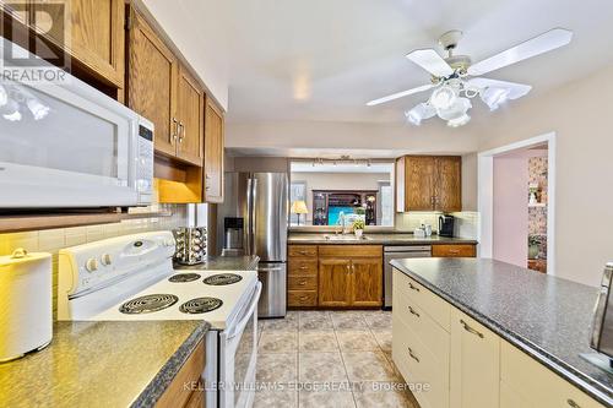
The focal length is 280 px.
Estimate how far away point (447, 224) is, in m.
4.105
